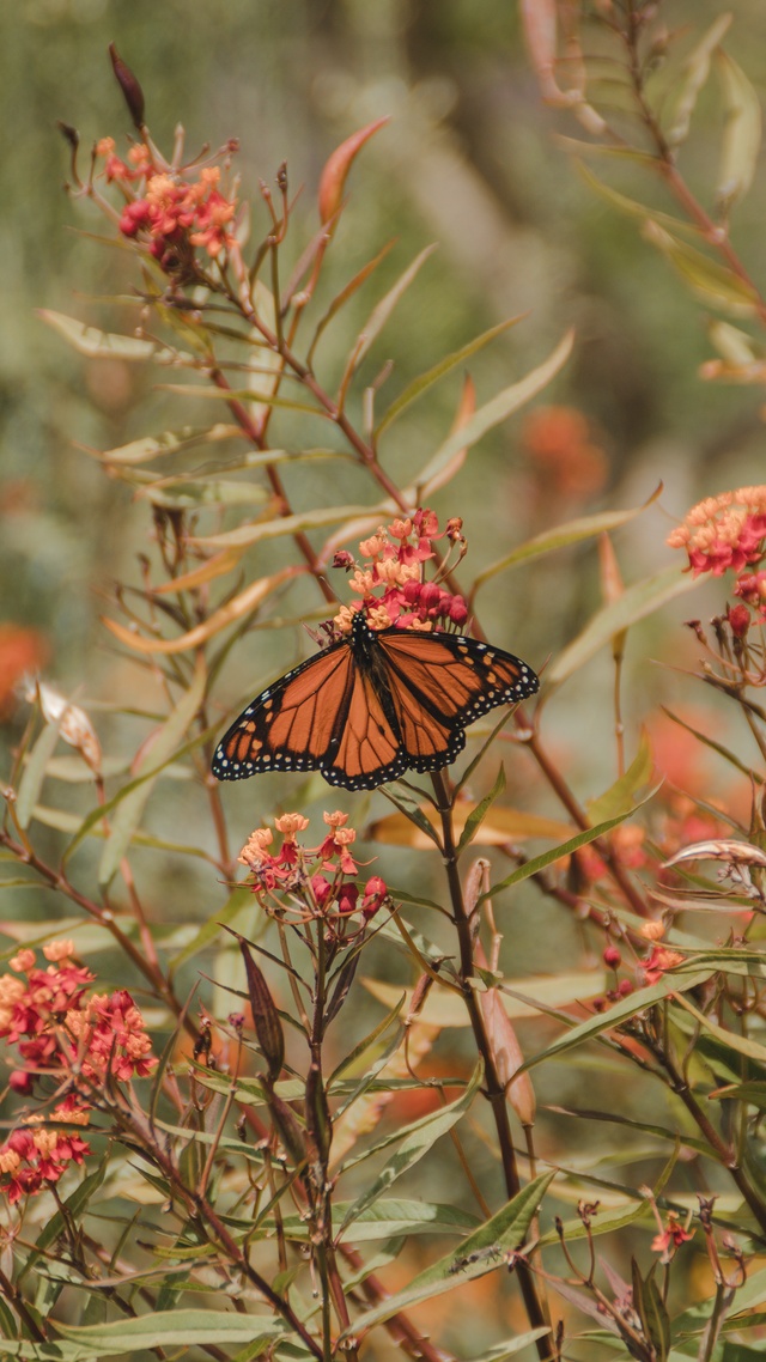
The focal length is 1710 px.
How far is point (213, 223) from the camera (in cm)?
51.8
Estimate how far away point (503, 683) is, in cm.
50.3
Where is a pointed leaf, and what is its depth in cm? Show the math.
Location: (512, 999)
Edges: (374, 997), (602, 989)
Apparent size = sqrt((602 - 374)**2 + (997 - 989)**2) = 228 px
Actual size ~ 7.2 cm
Distance = focal length * actual size / apparent size = 1710 * 7.2 / 228 = 54.0 cm
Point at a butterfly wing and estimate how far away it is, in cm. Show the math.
Location: (445, 689)
Edges: (394, 711), (520, 660)
Apparent size = sqrt((520 - 394)**2 + (711 - 660)**2) = 136 px
Actual size ~ 4.1 cm
Distance = focal length * actual size / apparent size = 1710 * 4.1 / 136 = 51.6 cm
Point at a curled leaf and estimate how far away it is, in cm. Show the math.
Location: (210, 622)
Edges: (128, 648), (304, 570)
Apparent size = sqrt((304 - 128)**2 + (648 - 570)**2) = 193 px
Actual size ~ 6.4 cm
Distance = focal length * actual size / apparent size = 1710 * 6.4 / 193 = 56.7 cm
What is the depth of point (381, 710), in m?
0.524
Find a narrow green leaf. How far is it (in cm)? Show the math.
Location: (150, 764)
Edges: (98, 881), (202, 661)
Apparent size = sqrt((202 - 98)**2 + (881 - 661)**2) = 243 px
Actual size ~ 8.2 cm
Distance = focal length * actual size / apparent size = 1710 * 8.2 / 243 = 57.7 cm
